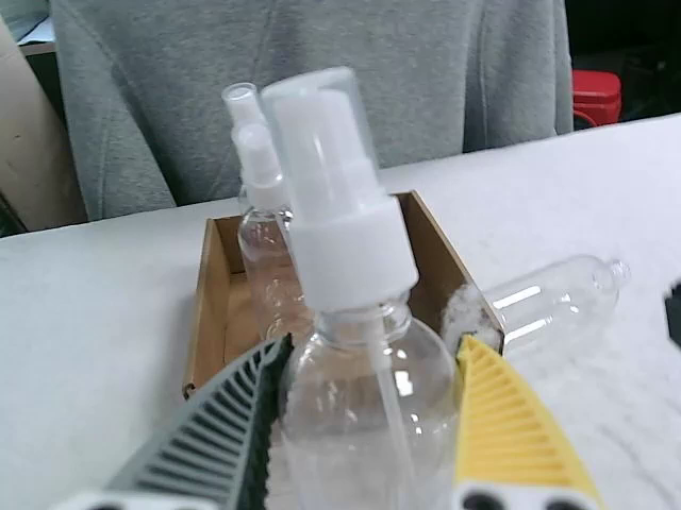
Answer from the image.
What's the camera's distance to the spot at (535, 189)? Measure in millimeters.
about 447 millimeters
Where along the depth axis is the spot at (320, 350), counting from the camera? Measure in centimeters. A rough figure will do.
about 11 centimeters
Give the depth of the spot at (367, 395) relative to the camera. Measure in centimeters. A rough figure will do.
about 10 centimeters
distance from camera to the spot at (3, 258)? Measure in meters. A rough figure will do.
about 0.48 meters
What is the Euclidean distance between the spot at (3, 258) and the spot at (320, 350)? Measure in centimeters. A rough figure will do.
about 50 centimeters
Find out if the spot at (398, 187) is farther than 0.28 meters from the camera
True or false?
true
